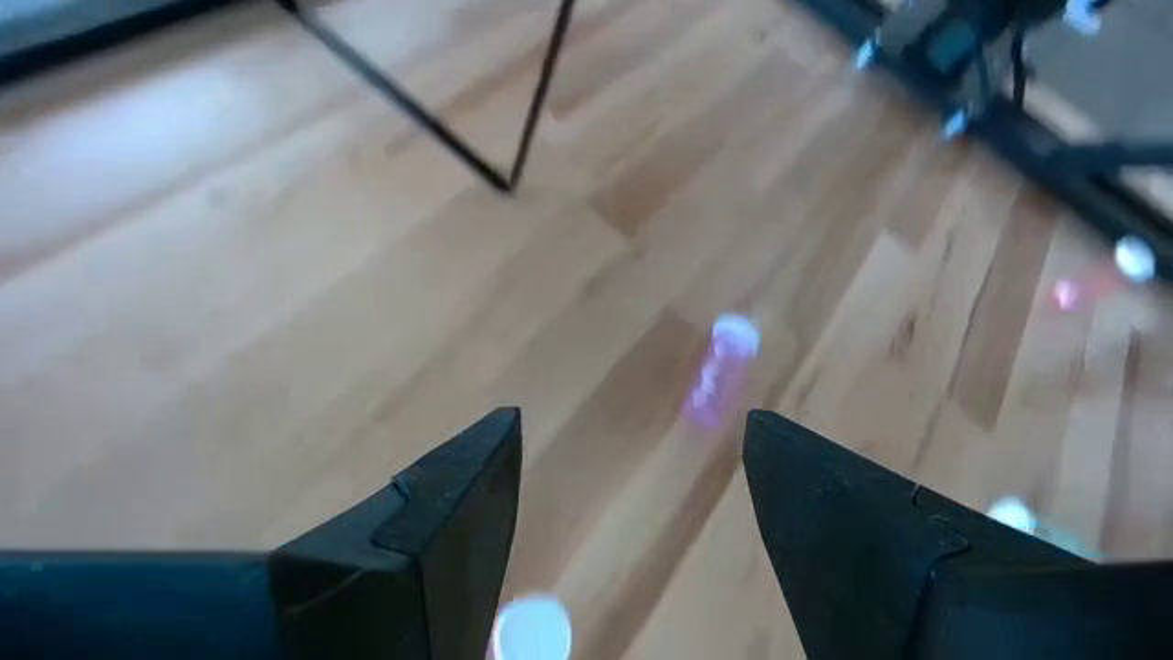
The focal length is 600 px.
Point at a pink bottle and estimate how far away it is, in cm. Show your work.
Pixel: (735, 341)
Endpoints: (703, 423), (744, 315)
Apparent size = sqrt((744 - 703)^2 + (423 - 315)^2) = 116 px
Real size: about 6.7 cm
Distance = focal length * real size / apparent size = 600 * 6.7 / 116 = 34.7 cm
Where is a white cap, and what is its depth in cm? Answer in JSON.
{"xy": [532, 626], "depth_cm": 19.9}
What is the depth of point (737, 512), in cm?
30.9
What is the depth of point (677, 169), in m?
0.416
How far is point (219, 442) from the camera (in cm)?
25.1
